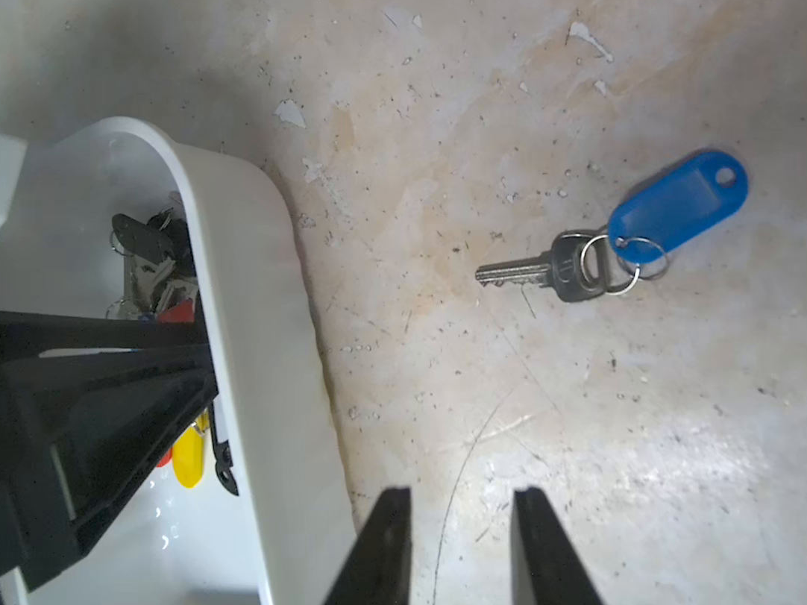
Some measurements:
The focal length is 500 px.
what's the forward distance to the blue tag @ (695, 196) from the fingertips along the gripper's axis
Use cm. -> 9.4 centimeters
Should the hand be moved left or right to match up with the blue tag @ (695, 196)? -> right
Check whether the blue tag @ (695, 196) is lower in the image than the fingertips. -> no
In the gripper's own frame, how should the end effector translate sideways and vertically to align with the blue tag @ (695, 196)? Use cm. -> 8.4 centimeters right, 2.3 centimeters up
